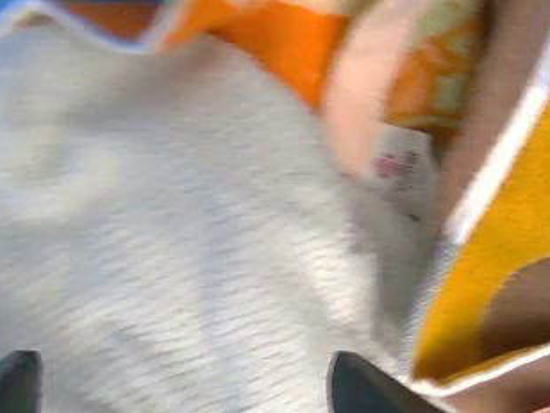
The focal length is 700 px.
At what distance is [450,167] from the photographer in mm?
219

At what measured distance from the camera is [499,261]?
8.79 inches

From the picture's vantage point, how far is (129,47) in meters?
0.20

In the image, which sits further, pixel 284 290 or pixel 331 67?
pixel 331 67

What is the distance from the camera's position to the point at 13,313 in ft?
0.80

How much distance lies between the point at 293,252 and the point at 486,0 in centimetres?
10.4

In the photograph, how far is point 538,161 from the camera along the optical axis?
215 millimetres

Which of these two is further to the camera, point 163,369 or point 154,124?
point 163,369

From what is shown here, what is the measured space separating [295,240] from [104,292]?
7.2 centimetres

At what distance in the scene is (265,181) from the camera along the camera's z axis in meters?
0.21

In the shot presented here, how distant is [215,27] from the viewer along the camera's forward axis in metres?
0.23

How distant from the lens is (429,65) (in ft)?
0.81

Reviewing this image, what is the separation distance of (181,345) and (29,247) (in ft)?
0.21

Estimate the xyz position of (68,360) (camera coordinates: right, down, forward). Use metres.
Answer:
(-0.076, 0.056, 0.248)

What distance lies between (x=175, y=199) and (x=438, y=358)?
0.326 feet

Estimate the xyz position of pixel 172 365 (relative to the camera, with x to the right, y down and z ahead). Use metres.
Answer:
(-0.036, 0.055, 0.239)

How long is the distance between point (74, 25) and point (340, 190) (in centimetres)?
9.4

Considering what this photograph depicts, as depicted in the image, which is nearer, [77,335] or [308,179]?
[308,179]

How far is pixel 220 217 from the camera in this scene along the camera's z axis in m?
0.21

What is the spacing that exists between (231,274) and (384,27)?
9.4 centimetres

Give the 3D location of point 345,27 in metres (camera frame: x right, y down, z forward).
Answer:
(0.023, -0.059, 0.245)
